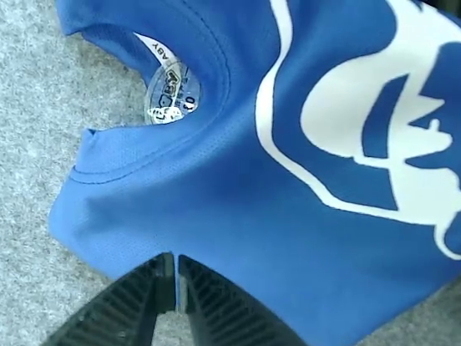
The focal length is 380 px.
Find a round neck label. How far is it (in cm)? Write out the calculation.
Pixel: (174, 91)
Edges: (147, 92), (200, 92)
Size in the image = 200 - 147 = 53 px
Physical size ~ 2.4 cm
Distance from the camera = focal length * physical size / size in the image = 380 * 2.4 / 53 = 17.2 cm
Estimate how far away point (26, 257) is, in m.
0.218
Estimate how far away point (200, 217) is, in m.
0.158
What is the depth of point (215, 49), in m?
0.142
